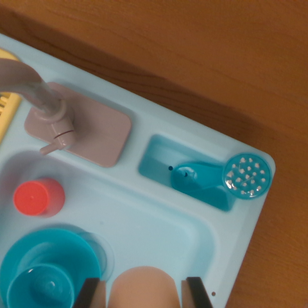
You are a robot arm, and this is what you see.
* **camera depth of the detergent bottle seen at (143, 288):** 15.0cm
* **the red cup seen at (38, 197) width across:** 3.1cm
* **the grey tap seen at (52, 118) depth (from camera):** 29.0cm
